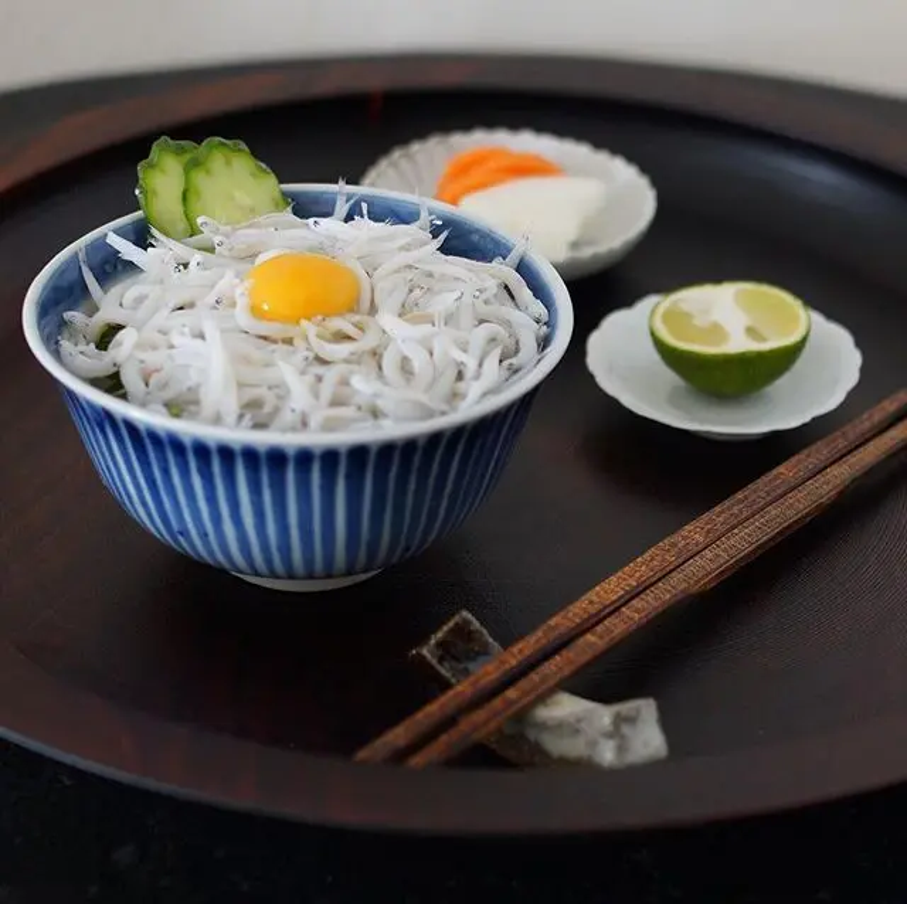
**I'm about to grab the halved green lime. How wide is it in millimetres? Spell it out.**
forty-two millimetres

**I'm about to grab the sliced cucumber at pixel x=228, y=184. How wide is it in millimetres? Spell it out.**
twenty-six millimetres

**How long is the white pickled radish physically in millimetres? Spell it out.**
forty-two millimetres

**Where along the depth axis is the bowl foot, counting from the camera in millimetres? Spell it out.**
four hundred seventy-four millimetres

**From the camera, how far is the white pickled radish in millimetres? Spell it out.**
five hundred eighty-eight millimetres

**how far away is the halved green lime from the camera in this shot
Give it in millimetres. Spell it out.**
five hundred forty-five millimetres

